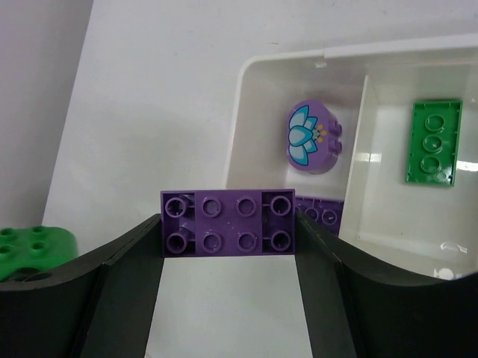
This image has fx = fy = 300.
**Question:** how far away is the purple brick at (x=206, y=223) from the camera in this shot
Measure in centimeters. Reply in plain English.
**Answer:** The purple brick at (x=206, y=223) has a depth from the camera of 13.5 centimeters.

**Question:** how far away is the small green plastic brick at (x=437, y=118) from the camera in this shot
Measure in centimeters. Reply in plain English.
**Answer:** The small green plastic brick at (x=437, y=118) has a depth from the camera of 22.1 centimeters.

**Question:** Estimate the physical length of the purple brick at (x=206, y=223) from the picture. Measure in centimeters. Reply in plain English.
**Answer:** Based on the photo, the length of the purple brick at (x=206, y=223) is estimated at 6.1 centimeters.

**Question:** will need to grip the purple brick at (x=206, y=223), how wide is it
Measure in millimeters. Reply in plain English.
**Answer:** The purple brick at (x=206, y=223) has a width of 30 millimeters.

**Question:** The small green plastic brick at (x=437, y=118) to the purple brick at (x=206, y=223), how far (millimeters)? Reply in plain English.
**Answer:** The distance separating the small green plastic brick at (x=437, y=118) and the purple brick at (x=206, y=223) is roughly 197 millimeters.

